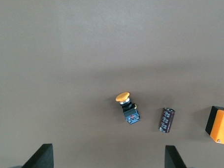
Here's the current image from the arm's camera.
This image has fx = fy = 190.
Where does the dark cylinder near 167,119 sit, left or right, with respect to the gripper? right
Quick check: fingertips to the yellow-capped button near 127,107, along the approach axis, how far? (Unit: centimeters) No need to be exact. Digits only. 32
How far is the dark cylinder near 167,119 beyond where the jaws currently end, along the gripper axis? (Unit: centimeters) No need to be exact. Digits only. 32
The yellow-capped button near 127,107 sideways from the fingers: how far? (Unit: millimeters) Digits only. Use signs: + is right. +25
